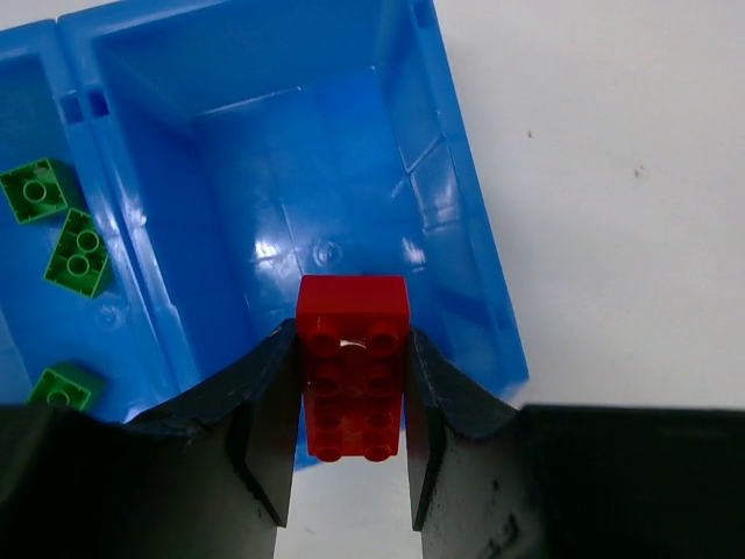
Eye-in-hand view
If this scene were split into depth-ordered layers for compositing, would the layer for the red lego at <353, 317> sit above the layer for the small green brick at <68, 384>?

Yes.

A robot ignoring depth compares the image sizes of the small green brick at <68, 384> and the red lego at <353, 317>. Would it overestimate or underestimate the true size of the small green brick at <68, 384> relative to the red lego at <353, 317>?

Underestimate.

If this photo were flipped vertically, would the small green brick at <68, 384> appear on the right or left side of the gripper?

Left.

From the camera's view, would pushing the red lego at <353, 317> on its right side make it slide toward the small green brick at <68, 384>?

Yes.

